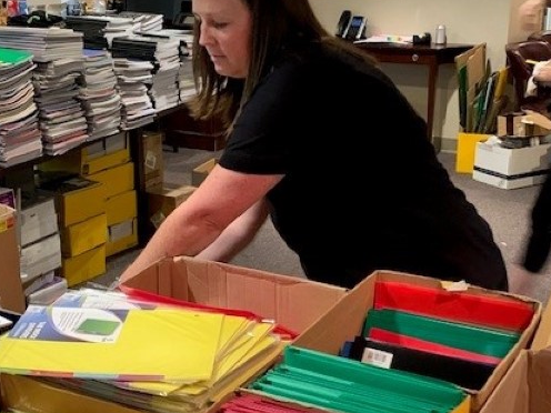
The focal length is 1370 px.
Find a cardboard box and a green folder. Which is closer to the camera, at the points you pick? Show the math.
Cardboard box: at (364, 301), depth: about 244.6 cm
Green folder: at (360, 389), depth: about 220.3 cm
Compare the depths: 220.3 < 244.6
Answer: green folder
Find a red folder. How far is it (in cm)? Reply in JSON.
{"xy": [456, 304], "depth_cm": 245.0}
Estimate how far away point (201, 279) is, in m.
2.586
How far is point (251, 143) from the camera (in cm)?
260.3
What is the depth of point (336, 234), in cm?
267.6
